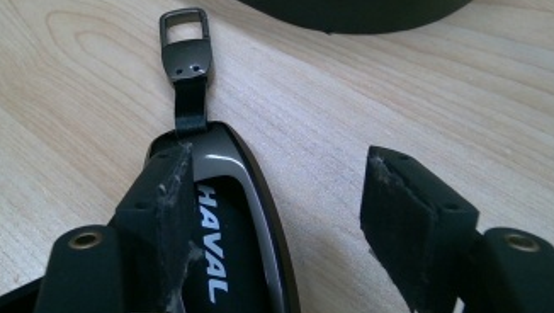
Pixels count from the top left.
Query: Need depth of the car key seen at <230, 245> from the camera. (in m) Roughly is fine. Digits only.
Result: 0.11
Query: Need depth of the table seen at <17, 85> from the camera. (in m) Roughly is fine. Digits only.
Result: 0.15
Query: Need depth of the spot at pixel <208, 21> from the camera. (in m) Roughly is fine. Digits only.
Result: 0.17
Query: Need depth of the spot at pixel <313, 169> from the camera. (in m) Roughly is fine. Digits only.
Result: 0.14
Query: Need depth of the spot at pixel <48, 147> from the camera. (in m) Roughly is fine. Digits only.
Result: 0.14
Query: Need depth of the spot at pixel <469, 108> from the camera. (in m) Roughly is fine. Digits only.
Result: 0.15
